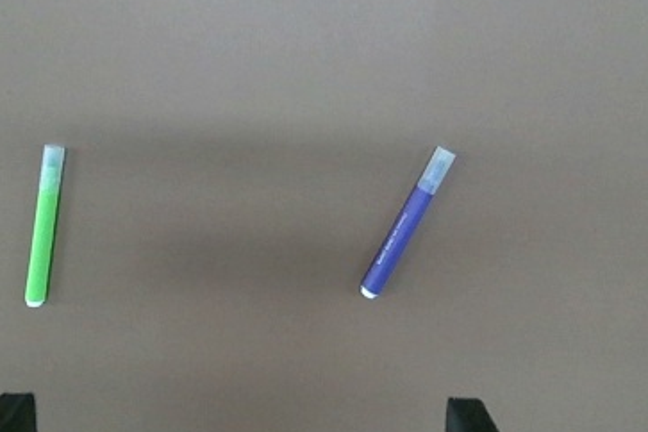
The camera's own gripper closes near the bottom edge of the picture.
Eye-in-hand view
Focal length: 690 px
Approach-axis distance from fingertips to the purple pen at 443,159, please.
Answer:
0.387 meters
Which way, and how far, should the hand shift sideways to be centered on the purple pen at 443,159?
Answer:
0.133 meters right
